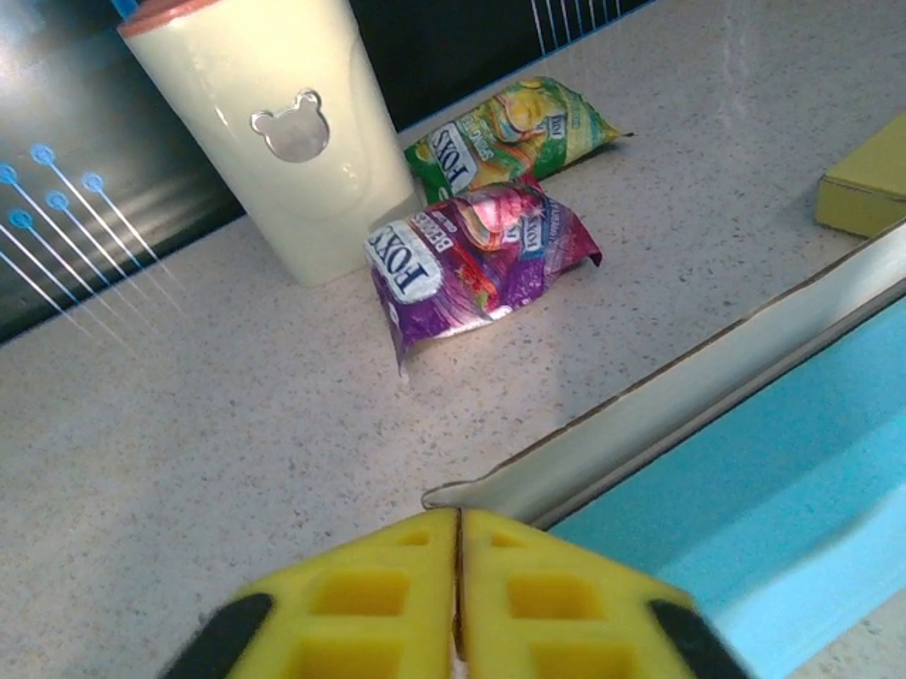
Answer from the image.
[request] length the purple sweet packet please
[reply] It's 0.133 m long.
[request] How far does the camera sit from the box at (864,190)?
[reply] Looks like 0.283 m.
